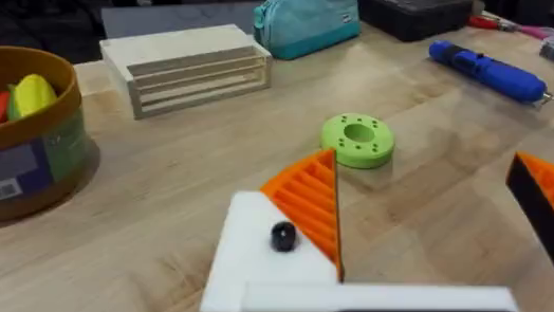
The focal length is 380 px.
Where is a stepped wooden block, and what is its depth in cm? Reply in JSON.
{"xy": [178, 70], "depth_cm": 47.7}
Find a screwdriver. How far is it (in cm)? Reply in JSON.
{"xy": [516, 83], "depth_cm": 60.8}
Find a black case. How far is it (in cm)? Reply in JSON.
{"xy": [414, 10], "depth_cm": 73.6}
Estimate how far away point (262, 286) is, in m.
0.133
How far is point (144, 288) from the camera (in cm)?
29.3
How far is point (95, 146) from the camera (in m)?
0.406
